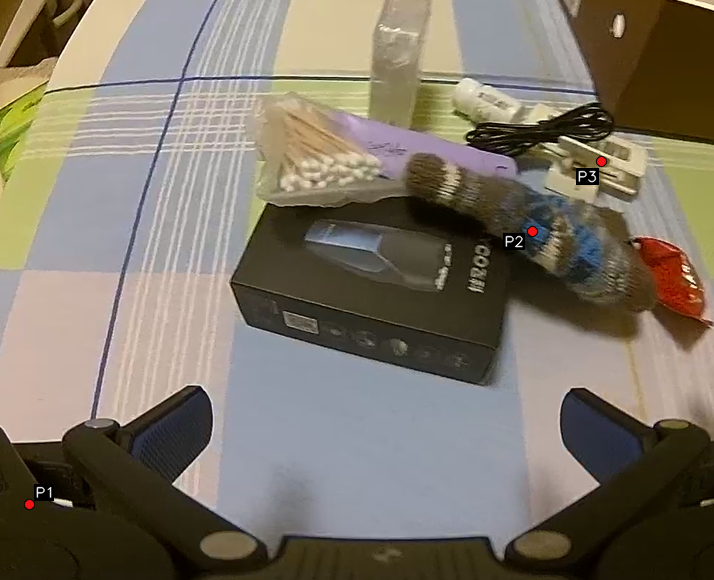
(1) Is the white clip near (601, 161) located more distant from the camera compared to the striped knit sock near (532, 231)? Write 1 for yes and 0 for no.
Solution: 1
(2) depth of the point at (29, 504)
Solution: ~63 mm
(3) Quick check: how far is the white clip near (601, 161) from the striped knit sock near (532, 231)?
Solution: ~110 mm
